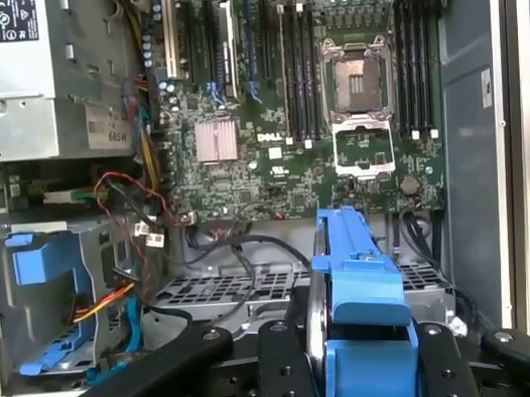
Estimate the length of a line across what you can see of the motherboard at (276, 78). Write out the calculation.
True span ≈ 31.7 cm
Opposite edges: (153, 85), (439, 69)
Span in the image = √((439 − 153)² + (85 − 69)²) = 286 px
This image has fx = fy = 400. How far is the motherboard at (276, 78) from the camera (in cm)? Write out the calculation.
Depth = focal length × true span / span in the image = 400 × 31.7 / 286 = 44.3 cm
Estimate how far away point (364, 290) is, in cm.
10.2
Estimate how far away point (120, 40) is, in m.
0.405
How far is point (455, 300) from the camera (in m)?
0.387
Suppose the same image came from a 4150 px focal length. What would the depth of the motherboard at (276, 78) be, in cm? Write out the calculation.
Depth = focal length × true span / span in the image = 4150 × 31.7 / 286 = 460.0 cm
